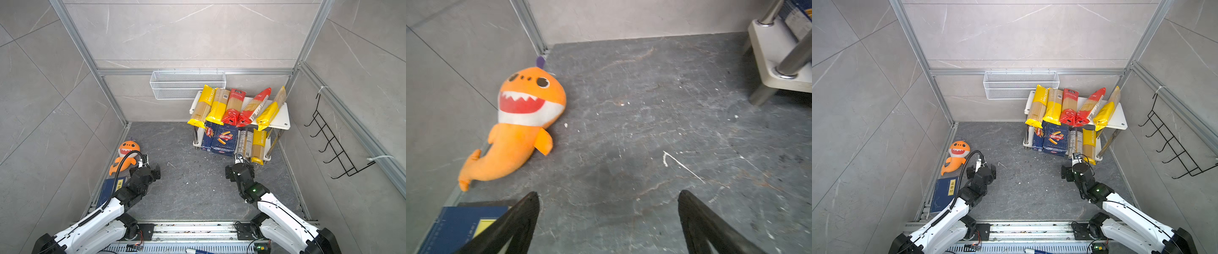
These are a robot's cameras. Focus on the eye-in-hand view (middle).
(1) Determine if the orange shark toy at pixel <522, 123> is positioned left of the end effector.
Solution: Yes.
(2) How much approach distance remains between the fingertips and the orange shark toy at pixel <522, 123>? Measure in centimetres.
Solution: Approx. 15.0cm.
